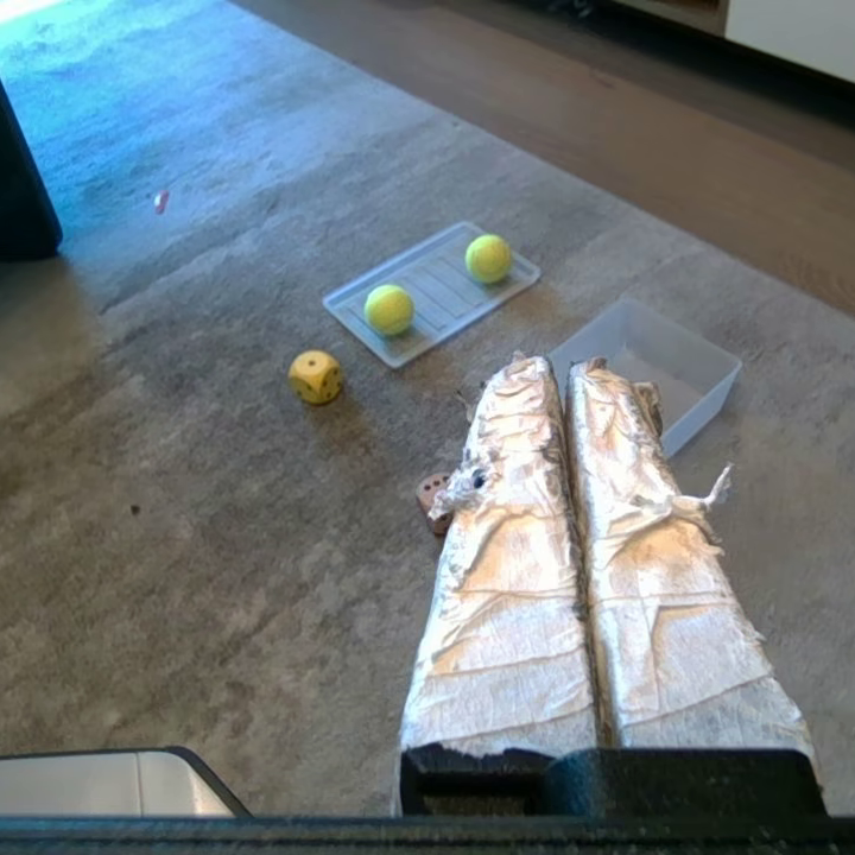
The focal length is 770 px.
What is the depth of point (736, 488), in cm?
85.7
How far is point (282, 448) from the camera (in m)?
0.940
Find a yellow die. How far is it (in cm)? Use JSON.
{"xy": [315, 369], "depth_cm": 94.8}
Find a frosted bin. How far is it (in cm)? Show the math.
Position in the image: (652, 348)
Endpoints: (573, 335), (716, 414)
Apparent size = sqrt((716 - 573)^2 + (414 - 335)^2) = 163 px
Physical size ≈ 20.1 cm
Distance from the camera = focal length * physical size / apparent size = 770 * 20.1 / 163 = 95.0 cm
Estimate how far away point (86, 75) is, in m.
1.648
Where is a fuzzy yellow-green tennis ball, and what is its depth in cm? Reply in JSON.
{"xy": [388, 304], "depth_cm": 100.6}
